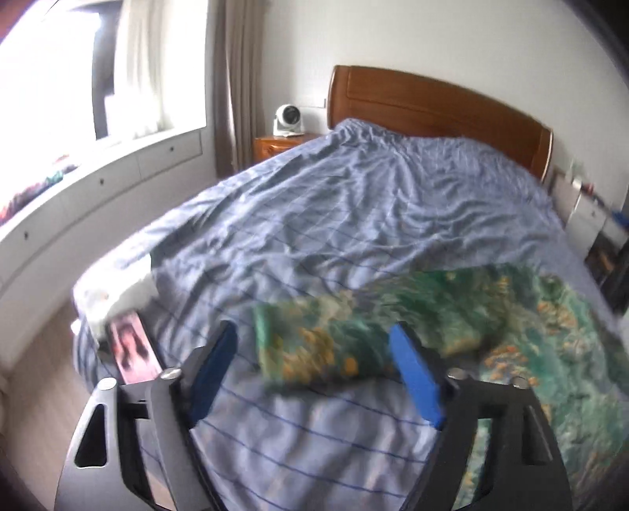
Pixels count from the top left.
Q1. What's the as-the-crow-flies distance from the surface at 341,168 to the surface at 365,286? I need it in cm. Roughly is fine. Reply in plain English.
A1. The direct distance between the surface at 341,168 and the surface at 365,286 works out to 68cm.

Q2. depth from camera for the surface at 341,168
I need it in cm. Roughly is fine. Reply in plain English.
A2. The estimated depth of the surface at 341,168 from the camera is 96cm.

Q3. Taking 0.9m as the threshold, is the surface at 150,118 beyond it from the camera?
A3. Yes.

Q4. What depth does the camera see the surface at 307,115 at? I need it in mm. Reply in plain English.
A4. From where the picture was taken, the surface at 307,115 is about 1916mm away.

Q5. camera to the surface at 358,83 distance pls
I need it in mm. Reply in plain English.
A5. Seen from the camera, the surface at 358,83 lies at a depth of 1483mm.

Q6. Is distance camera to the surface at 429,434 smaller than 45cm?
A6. Yes.

